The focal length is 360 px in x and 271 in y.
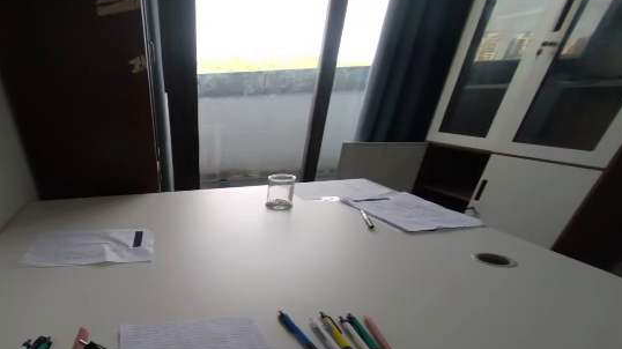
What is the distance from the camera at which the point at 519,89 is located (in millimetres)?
1947

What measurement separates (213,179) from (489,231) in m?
2.737

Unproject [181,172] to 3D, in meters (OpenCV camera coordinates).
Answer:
(-0.752, -0.039, 2.128)

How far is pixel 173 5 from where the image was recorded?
1.809 m

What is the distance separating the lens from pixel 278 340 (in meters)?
0.469

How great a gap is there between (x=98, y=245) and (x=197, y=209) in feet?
1.246

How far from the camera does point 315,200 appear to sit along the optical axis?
1.154 meters

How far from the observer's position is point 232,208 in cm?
108.1

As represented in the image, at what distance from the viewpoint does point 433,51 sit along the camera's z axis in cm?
231.9

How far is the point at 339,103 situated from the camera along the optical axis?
2.686 meters

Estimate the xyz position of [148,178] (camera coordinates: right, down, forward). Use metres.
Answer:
(-0.617, -0.001, 1.347)

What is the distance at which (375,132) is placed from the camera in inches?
97.91

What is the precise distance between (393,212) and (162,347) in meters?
0.777

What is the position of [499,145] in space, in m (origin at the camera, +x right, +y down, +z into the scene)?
(0.753, -0.125, 2.036)

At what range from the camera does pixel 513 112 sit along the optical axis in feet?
6.572

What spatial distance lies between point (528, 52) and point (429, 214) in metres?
1.149
